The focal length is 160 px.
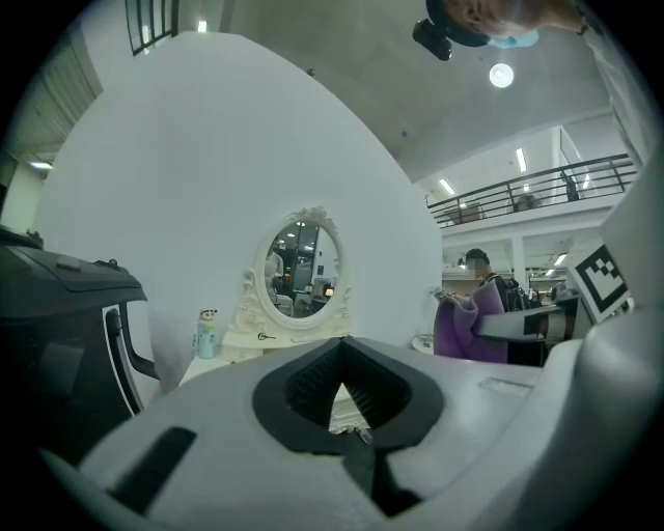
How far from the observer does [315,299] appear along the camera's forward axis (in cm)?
92.5

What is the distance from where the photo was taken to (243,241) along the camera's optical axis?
719mm

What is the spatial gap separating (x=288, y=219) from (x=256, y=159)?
424 millimetres

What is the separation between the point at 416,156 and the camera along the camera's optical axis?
384.2 centimetres

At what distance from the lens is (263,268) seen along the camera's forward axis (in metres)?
0.75

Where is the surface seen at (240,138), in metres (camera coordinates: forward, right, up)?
(0.710, -0.577, 0.756)

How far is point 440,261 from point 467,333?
2.00 metres

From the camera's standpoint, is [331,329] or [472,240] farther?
[472,240]

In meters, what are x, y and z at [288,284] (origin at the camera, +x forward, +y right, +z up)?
(0.857, -0.264, -0.119)

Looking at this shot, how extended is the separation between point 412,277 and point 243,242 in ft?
4.50

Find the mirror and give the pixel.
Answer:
(301,273)

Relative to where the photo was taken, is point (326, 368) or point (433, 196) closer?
point (326, 368)

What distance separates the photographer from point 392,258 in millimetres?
1243

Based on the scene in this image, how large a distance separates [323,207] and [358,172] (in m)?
0.52

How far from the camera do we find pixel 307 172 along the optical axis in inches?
36.15

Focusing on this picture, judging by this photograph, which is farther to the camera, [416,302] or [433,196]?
[433,196]

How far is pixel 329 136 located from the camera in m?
1.04

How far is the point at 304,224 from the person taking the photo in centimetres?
91.2
